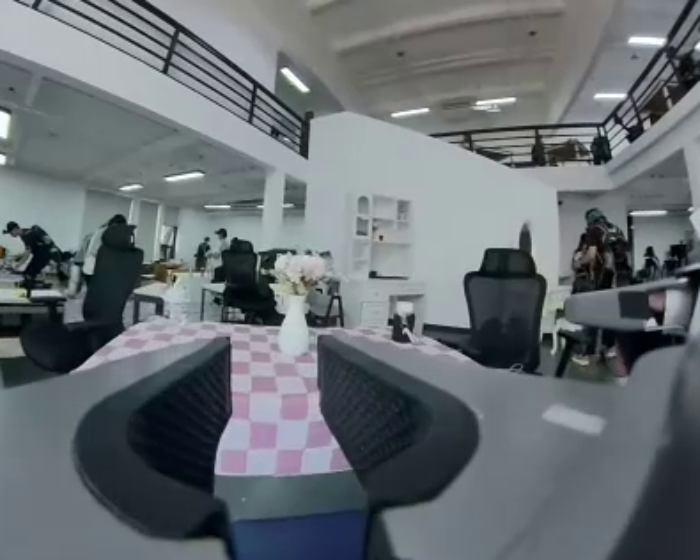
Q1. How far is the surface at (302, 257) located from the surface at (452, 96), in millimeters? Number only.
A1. 7308

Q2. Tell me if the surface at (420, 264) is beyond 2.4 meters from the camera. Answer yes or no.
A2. Yes.

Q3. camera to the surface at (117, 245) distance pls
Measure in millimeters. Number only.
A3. 1241

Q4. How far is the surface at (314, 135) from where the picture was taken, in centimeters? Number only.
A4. 451.6

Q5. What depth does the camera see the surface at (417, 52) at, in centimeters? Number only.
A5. 480.3

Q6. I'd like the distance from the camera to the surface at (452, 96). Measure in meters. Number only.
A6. 5.838

